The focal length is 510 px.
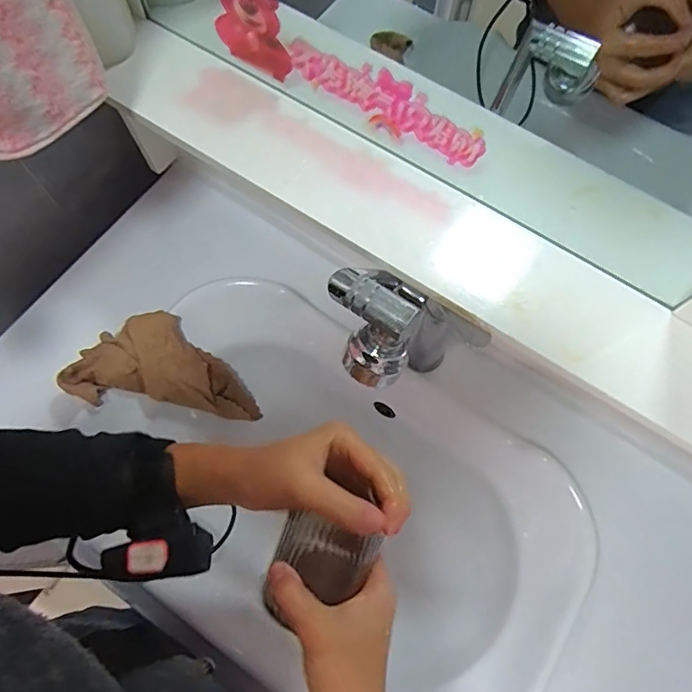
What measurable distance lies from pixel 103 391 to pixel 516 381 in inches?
18.43

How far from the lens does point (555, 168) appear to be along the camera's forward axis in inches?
18.19

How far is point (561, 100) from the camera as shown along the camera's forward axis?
50.1cm

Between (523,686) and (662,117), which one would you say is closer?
(523,686)

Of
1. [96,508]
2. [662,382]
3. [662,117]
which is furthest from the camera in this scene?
[662,117]

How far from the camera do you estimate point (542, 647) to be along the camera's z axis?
1.644 feet

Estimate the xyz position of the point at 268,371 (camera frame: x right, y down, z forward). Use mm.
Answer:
(-100, 33, 663)

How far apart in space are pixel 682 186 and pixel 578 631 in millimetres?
601

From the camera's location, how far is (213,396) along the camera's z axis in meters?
0.64

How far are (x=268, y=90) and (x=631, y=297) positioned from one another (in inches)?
14.68

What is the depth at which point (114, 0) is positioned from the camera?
47.1 centimetres

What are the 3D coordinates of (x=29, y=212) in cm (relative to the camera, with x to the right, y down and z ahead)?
(-39.8, -16.8, 64.4)

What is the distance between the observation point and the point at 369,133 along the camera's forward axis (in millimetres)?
464

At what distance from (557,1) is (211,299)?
0.50m

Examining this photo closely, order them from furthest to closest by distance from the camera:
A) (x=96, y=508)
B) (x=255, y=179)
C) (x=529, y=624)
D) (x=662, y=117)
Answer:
1. (x=662, y=117)
2. (x=529, y=624)
3. (x=255, y=179)
4. (x=96, y=508)

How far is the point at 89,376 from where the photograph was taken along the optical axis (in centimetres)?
56.3

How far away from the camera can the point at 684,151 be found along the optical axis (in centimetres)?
73.5

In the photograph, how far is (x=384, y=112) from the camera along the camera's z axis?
1.412ft

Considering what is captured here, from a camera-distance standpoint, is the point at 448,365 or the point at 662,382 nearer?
the point at 662,382

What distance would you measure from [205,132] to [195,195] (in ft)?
0.79

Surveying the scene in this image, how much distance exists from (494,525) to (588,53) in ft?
1.58

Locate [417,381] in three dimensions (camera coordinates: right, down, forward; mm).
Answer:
(90, 44, 642)

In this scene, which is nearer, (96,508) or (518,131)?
(96,508)
